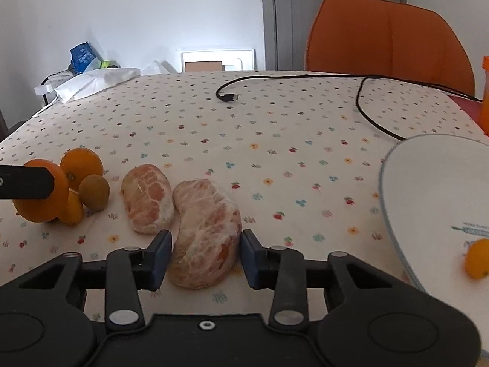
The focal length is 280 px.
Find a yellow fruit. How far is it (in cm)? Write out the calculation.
Pixel: (93, 189)
Edges: (94, 174), (94, 211)
Size in pixels = 211 − 174 = 37 px
Actual size ≈ 2.8 cm
Distance from the camera = focal length × actual size ÷ size in pixels = 280 × 2.8 ÷ 37 = 21.2 cm
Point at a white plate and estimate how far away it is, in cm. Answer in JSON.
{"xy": [439, 183], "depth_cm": 16.9}
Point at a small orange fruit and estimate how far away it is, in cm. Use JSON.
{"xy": [72, 215], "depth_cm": 19.4}
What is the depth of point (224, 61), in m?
1.65
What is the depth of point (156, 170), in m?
0.21
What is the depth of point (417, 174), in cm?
16.9
